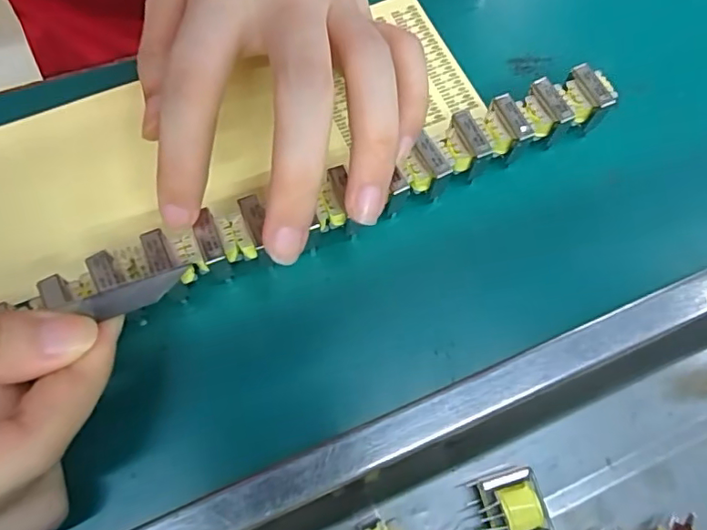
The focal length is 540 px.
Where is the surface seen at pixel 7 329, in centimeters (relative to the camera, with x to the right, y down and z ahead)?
(-8.8, 1.6, 13.7)

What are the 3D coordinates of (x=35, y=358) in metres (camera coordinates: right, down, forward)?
(-0.083, 0.024, 0.139)

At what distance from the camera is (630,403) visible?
0.181m

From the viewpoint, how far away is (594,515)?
170mm

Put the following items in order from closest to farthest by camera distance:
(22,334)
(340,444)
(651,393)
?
1. (22,334)
2. (340,444)
3. (651,393)

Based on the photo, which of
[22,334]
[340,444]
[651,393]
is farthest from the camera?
[651,393]

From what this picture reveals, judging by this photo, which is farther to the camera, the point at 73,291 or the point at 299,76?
the point at 73,291

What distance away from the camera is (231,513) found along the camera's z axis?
0.151m

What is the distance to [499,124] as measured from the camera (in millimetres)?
200

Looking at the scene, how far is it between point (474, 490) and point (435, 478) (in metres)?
0.013

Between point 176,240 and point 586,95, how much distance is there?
160 millimetres

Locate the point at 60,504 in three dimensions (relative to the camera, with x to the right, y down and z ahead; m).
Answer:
(-0.083, 0.068, 0.152)

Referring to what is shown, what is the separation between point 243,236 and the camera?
0.181 metres

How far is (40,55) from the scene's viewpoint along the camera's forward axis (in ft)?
1.243

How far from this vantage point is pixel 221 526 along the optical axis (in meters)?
0.150

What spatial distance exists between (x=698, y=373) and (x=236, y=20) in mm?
192

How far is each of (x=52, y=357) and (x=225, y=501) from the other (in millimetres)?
61

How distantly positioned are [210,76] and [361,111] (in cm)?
4.5

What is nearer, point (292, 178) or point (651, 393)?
point (292, 178)

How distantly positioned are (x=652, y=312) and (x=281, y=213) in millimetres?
124

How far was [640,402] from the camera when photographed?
7.16 inches

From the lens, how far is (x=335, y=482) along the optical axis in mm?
156
